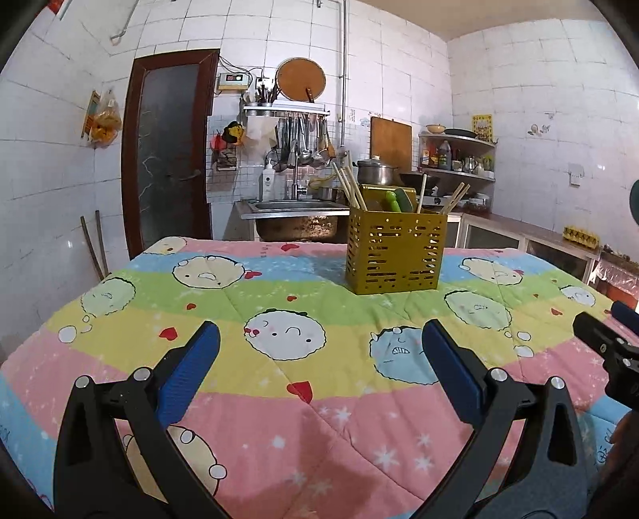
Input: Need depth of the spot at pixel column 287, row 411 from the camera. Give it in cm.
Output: 16.8 cm
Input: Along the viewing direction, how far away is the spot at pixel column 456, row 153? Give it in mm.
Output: 1855 mm
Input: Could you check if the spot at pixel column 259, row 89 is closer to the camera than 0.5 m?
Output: nope
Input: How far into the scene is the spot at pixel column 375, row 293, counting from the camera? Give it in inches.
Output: 14.9 in
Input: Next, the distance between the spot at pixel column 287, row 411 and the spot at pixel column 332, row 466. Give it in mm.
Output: 61 mm
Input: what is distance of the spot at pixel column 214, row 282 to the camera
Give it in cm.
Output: 37.4 cm
